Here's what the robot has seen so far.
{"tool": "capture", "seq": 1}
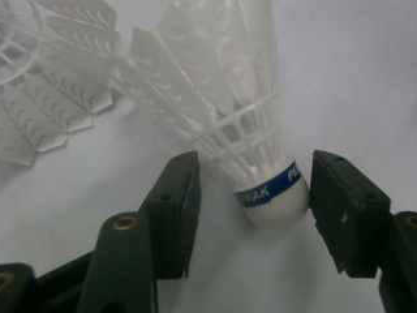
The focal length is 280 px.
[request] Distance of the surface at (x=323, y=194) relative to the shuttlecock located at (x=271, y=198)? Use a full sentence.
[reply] The shuttlecock located at (x=271, y=198) and the surface at (x=323, y=194) are 1.5 centimetres apart.
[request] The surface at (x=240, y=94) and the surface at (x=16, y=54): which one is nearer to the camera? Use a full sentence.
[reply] In the comparison between the surface at (x=240, y=94) and the surface at (x=16, y=54), the closer to the camera is the surface at (x=240, y=94).
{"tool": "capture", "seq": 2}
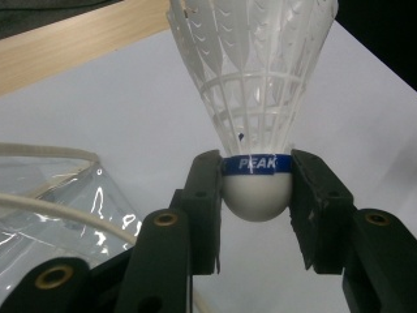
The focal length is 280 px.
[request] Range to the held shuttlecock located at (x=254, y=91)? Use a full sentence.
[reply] The distance from the camera to the held shuttlecock located at (x=254, y=91) is 8.9 centimetres.
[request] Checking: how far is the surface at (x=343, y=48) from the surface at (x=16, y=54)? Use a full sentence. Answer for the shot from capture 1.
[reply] A string stretched from the surface at (x=343, y=48) to the surface at (x=16, y=54) would measure 16.9 centimetres.
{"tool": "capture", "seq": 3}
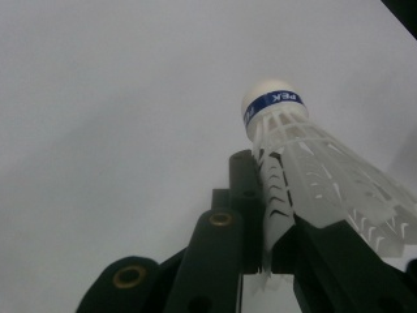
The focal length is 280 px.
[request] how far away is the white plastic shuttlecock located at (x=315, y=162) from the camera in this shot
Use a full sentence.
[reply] The camera depth at the white plastic shuttlecock located at (x=315, y=162) is 8.7 centimetres.
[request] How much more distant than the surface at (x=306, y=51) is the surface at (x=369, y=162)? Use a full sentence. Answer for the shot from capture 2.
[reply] The distance from the camera to the surface at (x=369, y=162) minus the distance to the surface at (x=306, y=51) comes out to 32.1 centimetres.
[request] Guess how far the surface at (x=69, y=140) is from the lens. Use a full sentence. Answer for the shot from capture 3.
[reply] The surface at (x=69, y=140) lies at roughly 19.9 centimetres from the camera.
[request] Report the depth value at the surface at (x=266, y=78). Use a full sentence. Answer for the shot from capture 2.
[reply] The estimated depth of the surface at (x=266, y=78) from the camera is 8.7 centimetres.
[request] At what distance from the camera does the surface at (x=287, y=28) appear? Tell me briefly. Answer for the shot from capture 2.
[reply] The depth of the surface at (x=287, y=28) is 8.3 centimetres.
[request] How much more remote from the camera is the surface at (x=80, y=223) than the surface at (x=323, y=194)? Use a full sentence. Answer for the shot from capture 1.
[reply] Seen from the camera, the surface at (x=80, y=223) lies further off than the surface at (x=323, y=194) by about 2.2 centimetres.
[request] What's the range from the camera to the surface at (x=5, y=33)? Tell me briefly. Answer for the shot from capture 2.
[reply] The surface at (x=5, y=33) sits 116.1 centimetres from the camera.
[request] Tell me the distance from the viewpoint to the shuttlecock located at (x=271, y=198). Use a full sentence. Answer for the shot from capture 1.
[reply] The shuttlecock located at (x=271, y=198) lies at roughly 8.3 centimetres from the camera.
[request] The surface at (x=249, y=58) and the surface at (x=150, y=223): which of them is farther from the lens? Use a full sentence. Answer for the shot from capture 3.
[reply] Of the surface at (x=249, y=58) and the surface at (x=150, y=223), the one sitting further away is the surface at (x=249, y=58).
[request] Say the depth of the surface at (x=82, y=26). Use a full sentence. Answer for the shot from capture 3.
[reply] The distance from the camera to the surface at (x=82, y=26) comes out to 22.8 centimetres.
